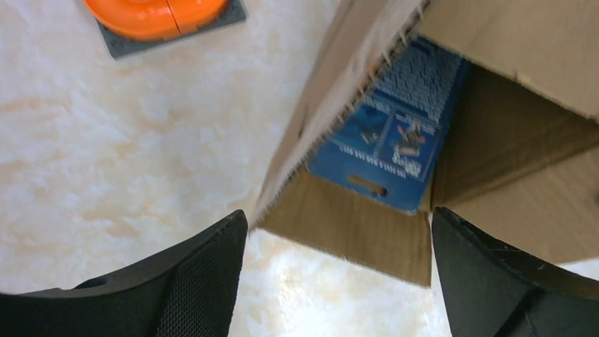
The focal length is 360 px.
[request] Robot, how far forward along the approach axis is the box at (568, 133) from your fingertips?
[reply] around 3.5 cm
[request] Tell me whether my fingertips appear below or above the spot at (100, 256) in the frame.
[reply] above
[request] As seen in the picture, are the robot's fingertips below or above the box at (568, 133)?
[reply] below
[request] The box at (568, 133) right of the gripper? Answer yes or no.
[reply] yes
